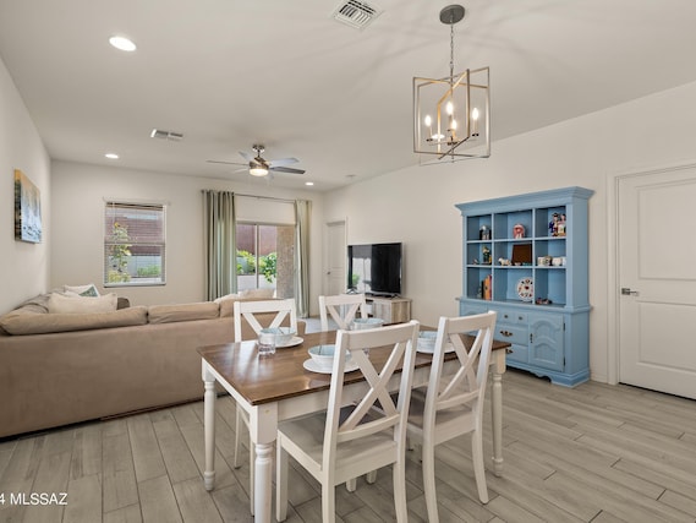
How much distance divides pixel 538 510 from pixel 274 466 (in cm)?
145

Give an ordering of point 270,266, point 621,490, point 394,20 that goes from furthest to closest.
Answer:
point 270,266
point 394,20
point 621,490

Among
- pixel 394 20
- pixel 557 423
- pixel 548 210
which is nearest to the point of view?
pixel 394 20

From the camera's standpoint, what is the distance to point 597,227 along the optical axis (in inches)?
149

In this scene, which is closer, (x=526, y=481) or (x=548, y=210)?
(x=526, y=481)

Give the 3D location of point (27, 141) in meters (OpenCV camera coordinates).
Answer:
(-3.26, -1.22, 3.83)

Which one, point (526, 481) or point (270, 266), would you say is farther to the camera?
point (270, 266)

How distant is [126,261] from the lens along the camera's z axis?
6.34 meters

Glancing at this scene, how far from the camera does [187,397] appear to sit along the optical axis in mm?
3206

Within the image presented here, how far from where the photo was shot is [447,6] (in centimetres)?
222

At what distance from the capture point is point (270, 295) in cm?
383

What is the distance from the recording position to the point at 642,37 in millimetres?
2527

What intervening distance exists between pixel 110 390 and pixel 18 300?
149 cm

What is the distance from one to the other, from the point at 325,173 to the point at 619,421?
17.2 feet

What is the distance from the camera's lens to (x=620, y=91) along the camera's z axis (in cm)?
333

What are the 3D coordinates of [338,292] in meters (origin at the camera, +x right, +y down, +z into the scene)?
(-0.20, 0.64, 7.77)

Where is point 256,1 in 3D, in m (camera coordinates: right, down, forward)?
(-0.55, -1.55, 2.23)

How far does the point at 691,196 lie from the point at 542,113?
59.4 inches

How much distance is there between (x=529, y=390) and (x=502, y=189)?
2.41 meters

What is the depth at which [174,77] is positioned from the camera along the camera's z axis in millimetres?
3158

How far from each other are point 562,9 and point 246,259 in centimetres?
635

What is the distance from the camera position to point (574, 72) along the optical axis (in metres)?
3.01

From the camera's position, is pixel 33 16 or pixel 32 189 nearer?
pixel 33 16
